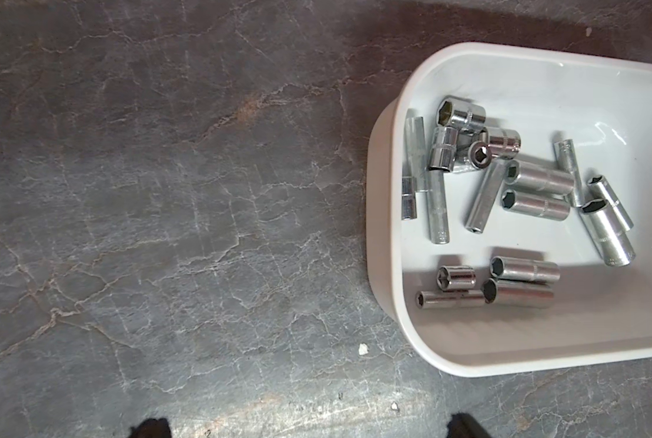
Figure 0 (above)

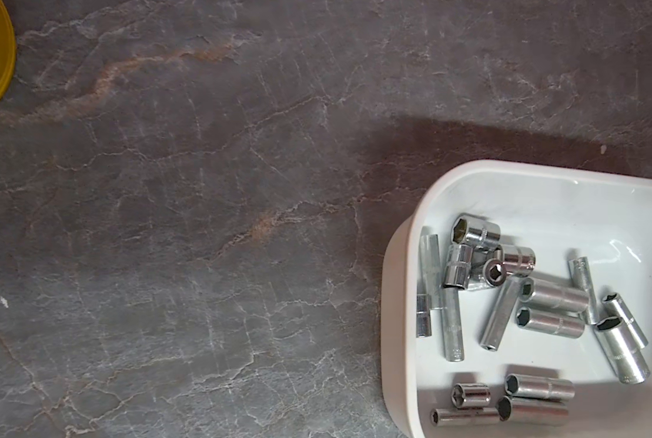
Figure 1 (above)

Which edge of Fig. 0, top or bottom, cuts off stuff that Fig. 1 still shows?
Top.
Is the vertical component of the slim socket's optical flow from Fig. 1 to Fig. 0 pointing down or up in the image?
Up.
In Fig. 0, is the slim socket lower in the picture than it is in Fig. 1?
No.
